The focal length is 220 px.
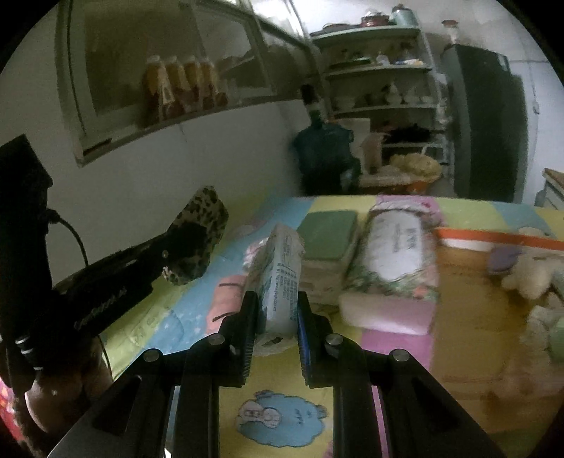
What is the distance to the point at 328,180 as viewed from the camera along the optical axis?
3.169 feet

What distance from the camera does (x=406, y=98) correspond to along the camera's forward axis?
1.251m

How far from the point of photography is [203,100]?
0.465 metres

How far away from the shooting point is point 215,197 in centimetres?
17.7

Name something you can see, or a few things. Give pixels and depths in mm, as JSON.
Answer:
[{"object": "small tissue pack", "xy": [280, 278], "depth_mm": 111}, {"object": "green box", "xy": [328, 233], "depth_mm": 215}, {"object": "bench", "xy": [282, 416], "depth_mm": 135}]

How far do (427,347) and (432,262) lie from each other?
76 mm

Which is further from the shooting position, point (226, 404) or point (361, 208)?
point (361, 208)

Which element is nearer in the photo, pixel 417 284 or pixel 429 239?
pixel 417 284

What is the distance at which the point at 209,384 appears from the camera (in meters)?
0.056

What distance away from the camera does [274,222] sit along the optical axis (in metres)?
0.417

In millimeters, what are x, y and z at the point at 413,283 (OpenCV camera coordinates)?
(104, 33, 141)

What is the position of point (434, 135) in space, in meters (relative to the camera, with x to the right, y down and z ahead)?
(1.358, -0.913, 1.353)

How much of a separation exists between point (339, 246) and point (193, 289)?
9.12 inches

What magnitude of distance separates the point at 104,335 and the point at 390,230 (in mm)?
456

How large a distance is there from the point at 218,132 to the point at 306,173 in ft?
1.845

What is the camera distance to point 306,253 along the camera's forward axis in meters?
0.200

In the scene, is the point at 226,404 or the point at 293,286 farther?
the point at 226,404

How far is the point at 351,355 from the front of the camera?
0.069m
